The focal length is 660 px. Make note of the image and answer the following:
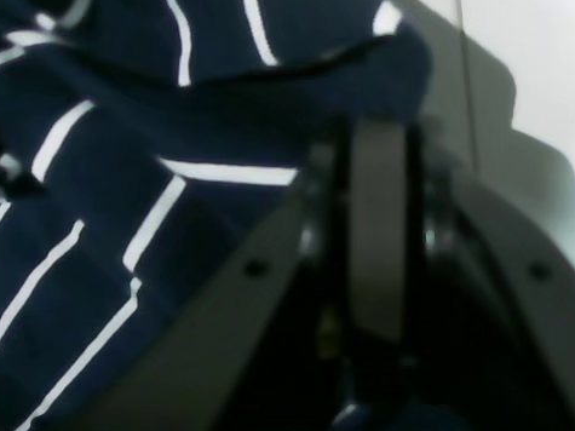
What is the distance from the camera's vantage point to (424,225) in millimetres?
90

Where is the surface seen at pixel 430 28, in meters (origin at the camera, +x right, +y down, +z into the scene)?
(0.030, -0.039, 0.137)

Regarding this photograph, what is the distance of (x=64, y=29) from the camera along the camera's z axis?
174 mm

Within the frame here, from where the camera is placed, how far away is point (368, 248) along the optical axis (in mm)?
90

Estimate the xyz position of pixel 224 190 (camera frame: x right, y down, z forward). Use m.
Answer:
(-0.013, -0.005, 0.147)

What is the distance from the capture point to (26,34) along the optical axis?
18.3 centimetres

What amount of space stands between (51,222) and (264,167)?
78mm

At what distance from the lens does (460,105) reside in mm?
138

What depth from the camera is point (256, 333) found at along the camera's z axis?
71 mm

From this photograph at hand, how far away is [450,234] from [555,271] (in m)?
0.015

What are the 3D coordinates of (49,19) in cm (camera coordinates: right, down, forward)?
(-5.7, -4.8, 17.6)

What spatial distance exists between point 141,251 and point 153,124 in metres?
0.030

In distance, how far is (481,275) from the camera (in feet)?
0.256

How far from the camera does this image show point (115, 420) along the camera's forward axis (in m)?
0.063

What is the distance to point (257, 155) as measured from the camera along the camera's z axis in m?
0.142

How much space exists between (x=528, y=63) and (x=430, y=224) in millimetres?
58

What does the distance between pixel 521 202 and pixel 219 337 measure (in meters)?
0.089
